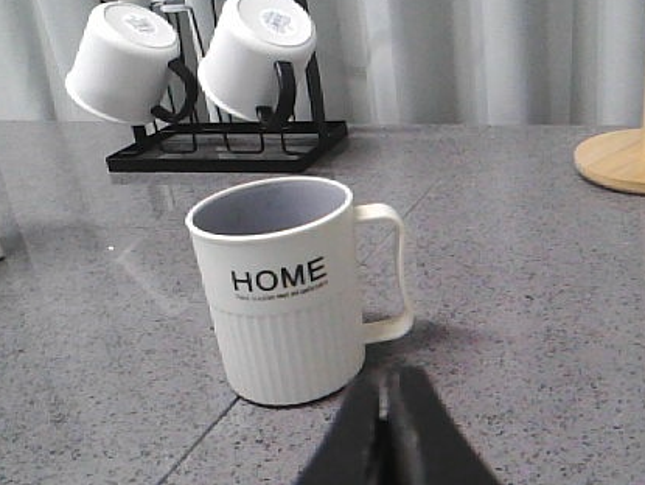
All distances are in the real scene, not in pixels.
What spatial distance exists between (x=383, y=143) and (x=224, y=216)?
40.1 cm

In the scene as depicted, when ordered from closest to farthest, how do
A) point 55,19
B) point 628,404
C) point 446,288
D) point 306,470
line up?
point 306,470 → point 628,404 → point 446,288 → point 55,19

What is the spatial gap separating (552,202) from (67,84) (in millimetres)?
481

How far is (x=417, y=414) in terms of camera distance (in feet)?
0.318

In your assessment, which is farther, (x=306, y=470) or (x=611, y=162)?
(x=611, y=162)

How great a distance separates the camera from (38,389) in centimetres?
44.9

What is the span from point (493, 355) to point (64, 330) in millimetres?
276

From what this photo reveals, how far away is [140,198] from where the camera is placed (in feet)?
2.372

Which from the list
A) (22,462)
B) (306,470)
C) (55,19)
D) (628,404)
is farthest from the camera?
(55,19)

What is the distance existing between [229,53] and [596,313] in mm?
394

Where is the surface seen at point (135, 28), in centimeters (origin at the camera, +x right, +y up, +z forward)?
(-17.5, 20.2, 73.3)

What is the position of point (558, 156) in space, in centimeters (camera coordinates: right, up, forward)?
(21.4, 7.8, 68.0)

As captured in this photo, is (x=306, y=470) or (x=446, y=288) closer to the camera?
(x=306, y=470)

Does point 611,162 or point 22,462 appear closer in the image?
point 22,462

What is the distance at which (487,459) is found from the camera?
0.341 meters

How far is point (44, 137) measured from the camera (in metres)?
0.976

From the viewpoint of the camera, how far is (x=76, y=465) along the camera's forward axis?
0.381 meters

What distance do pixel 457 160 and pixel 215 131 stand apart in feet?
0.980

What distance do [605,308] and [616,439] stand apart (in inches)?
4.56

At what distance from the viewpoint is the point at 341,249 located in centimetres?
37.2

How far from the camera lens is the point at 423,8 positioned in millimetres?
820

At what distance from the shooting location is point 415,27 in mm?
826

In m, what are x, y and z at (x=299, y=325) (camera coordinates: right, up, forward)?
(-0.011, -0.040, 0.373)
